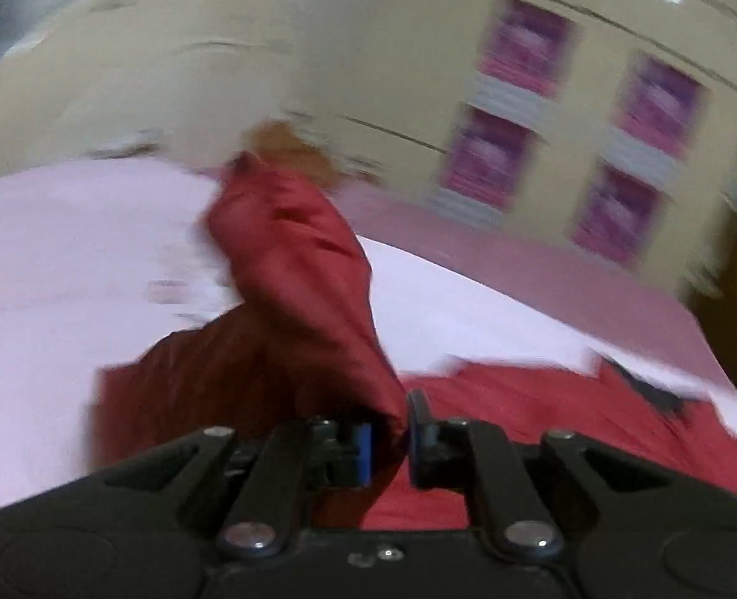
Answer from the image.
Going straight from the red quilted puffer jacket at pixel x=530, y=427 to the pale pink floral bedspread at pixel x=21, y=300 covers 16.0 inches.
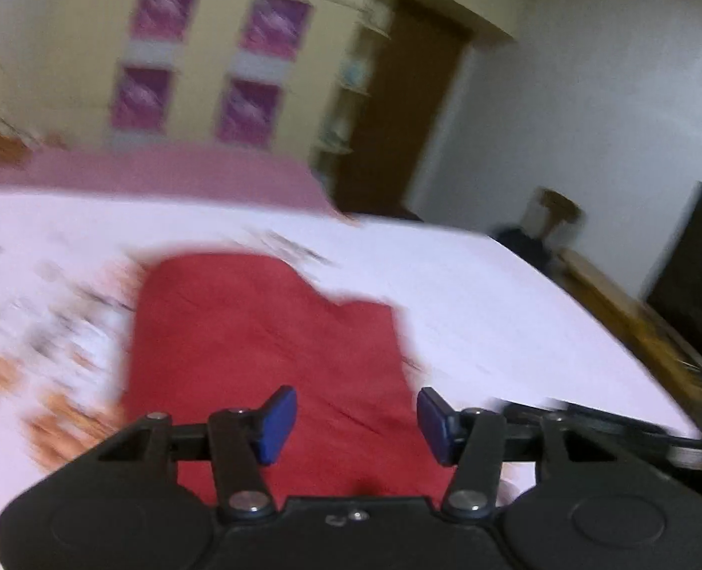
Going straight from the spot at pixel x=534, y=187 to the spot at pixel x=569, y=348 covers 84.0 inches.
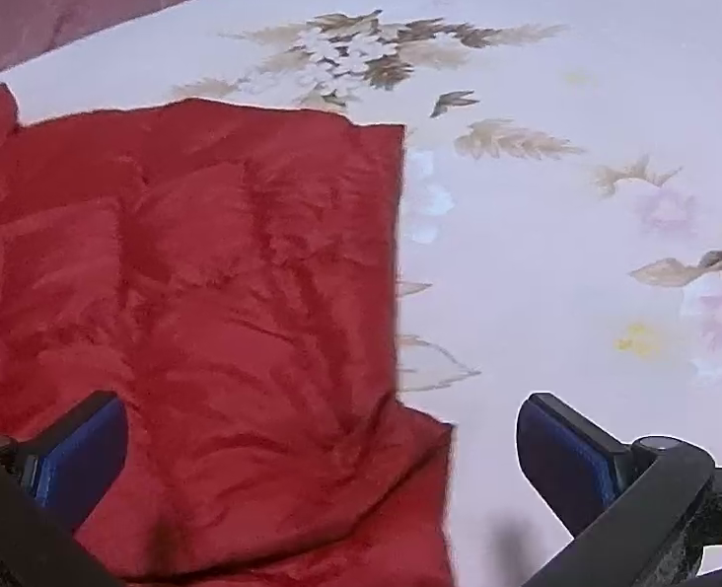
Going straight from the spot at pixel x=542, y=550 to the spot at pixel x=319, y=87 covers 10.4 inches.
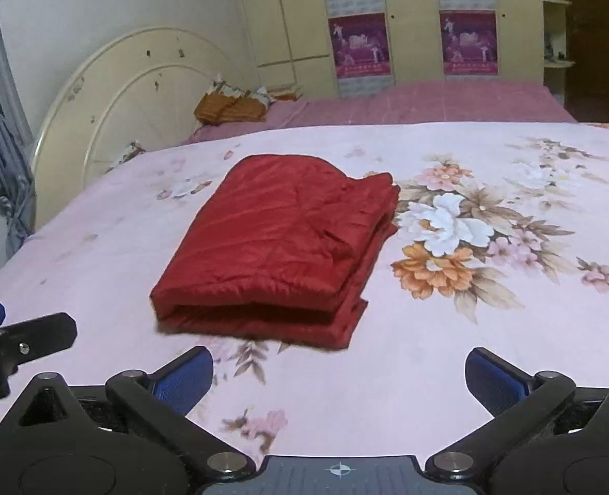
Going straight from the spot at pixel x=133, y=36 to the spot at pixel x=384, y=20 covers 63.8 inches.
